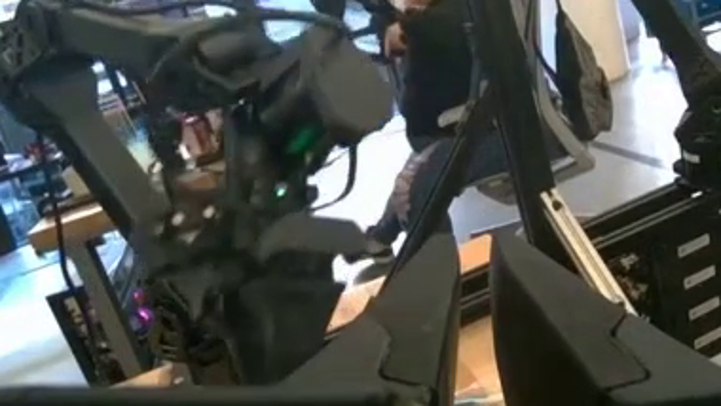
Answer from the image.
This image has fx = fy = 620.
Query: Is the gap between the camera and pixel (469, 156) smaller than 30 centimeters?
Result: No
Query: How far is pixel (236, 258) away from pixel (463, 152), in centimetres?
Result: Approximately 27.0 centimeters
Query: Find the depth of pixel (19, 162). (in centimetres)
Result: Approximately 393.1 centimeters
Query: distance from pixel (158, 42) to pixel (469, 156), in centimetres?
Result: Approximately 30.7 centimeters
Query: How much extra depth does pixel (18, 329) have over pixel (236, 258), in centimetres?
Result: Approximately 296.2 centimeters
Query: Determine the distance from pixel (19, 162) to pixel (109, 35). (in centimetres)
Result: Approximately 392.9 centimeters
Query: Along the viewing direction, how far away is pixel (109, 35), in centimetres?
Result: Approximately 47.2 centimeters
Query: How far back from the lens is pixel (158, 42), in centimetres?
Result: Approximately 43.9 centimeters
